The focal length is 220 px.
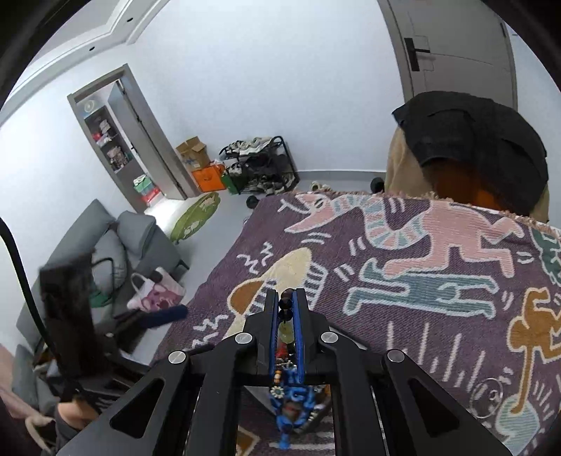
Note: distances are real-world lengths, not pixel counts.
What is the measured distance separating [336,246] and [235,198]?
6.606 ft

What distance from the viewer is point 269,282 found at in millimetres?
349

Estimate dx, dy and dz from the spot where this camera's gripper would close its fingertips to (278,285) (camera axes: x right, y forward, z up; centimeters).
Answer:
(-0.9, 20.9, -3.3)

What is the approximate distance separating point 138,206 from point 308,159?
9.267ft

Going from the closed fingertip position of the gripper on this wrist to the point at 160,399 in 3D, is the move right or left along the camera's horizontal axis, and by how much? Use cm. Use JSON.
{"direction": "left", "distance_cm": 3.8}

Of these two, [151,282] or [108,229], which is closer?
[151,282]

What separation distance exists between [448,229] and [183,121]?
2.612 m

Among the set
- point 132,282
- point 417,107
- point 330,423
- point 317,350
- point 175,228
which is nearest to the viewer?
point 317,350

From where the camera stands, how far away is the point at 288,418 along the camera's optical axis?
15.3cm

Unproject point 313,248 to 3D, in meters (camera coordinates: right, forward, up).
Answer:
(0.051, 0.369, -0.012)

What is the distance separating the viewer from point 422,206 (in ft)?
1.020

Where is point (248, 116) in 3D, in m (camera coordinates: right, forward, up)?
(-0.319, 1.691, 1.121)

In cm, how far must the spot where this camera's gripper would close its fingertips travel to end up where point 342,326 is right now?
16.6

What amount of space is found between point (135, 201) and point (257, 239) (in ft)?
11.347

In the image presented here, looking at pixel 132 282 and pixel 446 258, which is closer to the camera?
pixel 446 258

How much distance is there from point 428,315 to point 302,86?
64.87 inches

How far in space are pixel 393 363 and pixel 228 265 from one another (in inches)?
14.50

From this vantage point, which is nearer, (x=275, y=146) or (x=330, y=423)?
(x=330, y=423)

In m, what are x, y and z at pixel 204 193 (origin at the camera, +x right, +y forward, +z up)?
(-1.029, 2.638, 0.631)

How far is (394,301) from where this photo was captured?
25.4cm

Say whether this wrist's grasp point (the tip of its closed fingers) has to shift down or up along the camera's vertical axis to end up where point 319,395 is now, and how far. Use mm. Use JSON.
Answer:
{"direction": "down", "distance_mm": 126}

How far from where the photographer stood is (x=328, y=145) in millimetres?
1619

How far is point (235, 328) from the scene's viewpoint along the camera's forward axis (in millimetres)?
305

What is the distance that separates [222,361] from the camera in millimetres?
67

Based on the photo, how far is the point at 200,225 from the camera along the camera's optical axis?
6.844ft

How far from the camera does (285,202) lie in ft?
1.519

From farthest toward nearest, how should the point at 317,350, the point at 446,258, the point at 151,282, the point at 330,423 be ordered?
the point at 151,282 → the point at 446,258 → the point at 330,423 → the point at 317,350
